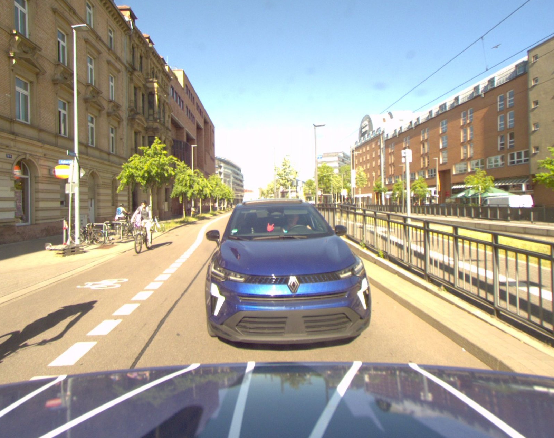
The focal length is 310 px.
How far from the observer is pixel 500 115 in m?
46.1

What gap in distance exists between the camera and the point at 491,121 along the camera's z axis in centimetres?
4770

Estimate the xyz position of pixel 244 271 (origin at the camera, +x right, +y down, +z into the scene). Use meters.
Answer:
(-0.35, 0.52, 3.15)

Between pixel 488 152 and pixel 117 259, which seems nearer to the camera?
pixel 117 259

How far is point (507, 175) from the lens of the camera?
45210 mm

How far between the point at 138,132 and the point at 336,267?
2764 centimetres

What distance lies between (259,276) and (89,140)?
808 inches

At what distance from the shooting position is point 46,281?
6.95 m

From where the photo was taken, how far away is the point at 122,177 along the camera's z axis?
65.5 feet

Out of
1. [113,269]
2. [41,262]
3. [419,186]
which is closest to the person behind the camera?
[113,269]

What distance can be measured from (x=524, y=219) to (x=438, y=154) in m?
48.5

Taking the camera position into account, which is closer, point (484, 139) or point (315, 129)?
point (315, 129)

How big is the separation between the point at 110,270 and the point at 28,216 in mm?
9253

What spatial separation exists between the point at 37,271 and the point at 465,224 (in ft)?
64.1

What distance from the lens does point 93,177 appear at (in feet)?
64.0

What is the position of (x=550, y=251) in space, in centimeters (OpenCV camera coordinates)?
(787, 91, 991)

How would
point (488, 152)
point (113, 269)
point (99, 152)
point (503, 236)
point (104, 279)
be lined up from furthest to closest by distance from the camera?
point (488, 152), point (99, 152), point (503, 236), point (113, 269), point (104, 279)

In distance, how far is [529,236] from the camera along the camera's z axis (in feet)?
46.7

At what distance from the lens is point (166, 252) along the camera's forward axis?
11350mm

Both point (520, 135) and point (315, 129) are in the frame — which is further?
point (520, 135)

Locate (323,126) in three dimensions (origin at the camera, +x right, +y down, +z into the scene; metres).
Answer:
(2.00, -4.20, 14.27)

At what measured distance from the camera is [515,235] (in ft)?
48.6

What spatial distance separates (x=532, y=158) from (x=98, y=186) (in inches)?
1872
